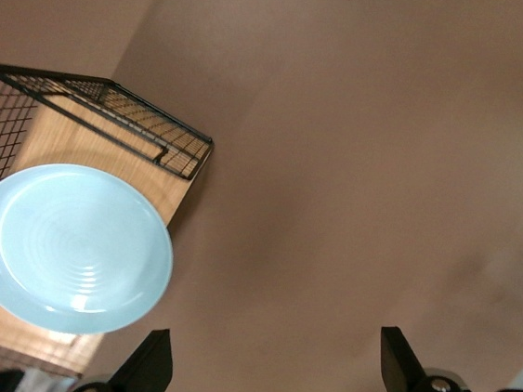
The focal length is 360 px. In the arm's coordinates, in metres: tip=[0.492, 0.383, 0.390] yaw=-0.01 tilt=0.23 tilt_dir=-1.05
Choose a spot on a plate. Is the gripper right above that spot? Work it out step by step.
Plate: at (79, 248)
Going straight down, the gripper lands at: (258, 163)
Gap right in the picture ~ -0.191 m
Gap up in the picture ~ -0.048 m
Picture right, in the arm's axes = (cos(yaw), sin(yaw)) = (cos(-0.01), sin(-0.01)) = (1.000, -0.010)
Picture up, in the arm's axes = (-sin(yaw), cos(yaw)) = (0.010, 1.000)
Move = gap right * picture right + gap up * picture up = -0.191 * (1.000, -0.010) + (-0.048) * (0.010, 1.000) = (-0.191, -0.046) m
Target = tip + move = (0.492, 0.383) + (-0.191, -0.046) = (0.301, 0.337) m
Length of the move = sqrt((-0.191)**2 + (-0.046)**2) = 0.196 m
Lined up (within 0.02 m)? 0.196 >= 0.02, so no
